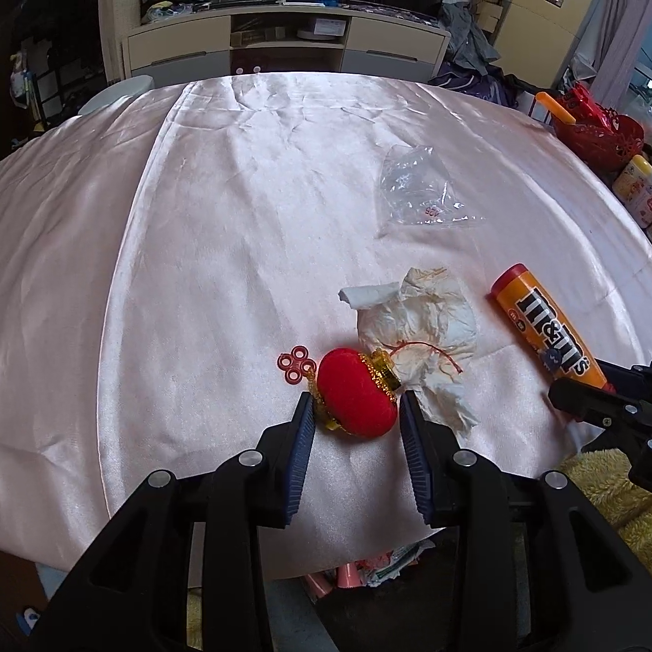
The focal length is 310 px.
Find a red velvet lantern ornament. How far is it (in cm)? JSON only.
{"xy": [353, 395], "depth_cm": 10.1}
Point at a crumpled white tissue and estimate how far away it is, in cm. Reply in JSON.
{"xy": [424, 321], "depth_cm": 12.8}
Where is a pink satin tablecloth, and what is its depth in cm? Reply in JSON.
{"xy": [208, 250], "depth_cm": 15.4}
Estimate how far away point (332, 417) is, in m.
0.12
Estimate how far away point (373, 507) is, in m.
0.11
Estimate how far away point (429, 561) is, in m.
0.36
